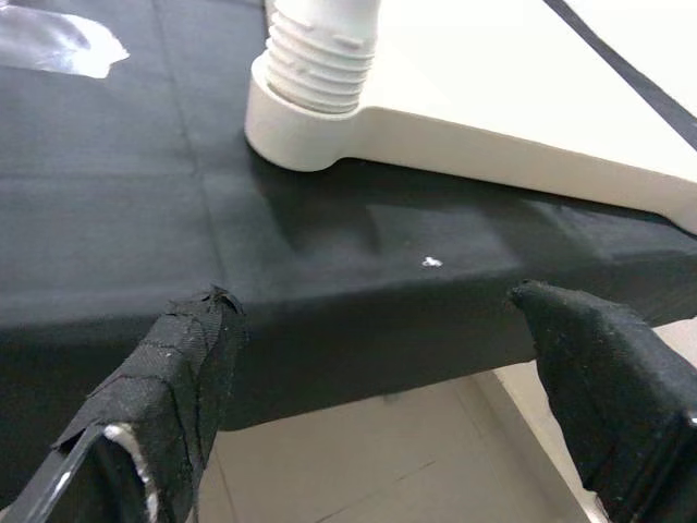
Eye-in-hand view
Q: Depth comparison between the surface at [429, 460] and the surface at [319, 205]: which is farther?
A: surface at [429, 460]
Q: Depth comparison between the surface at [154, 95] and the surface at [35, 254]: which is farther?
A: surface at [154, 95]
Q: I want to know how far the surface at [337, 269] is from the camera. Give it in centimetres. No need to be exact.
A: 21
Q: How far back from the lens is the surface at [343, 71] (centimetres)? No need to be exact.
A: 20
Q: What's the depth of the surface at [302, 229] in this frame (centimetres)? No need to be exact.
A: 21
Q: Using depth, how far is the surface at [337, 269] from the surface at [35, 254] (centimetres)? No need to be exact.
A: 12
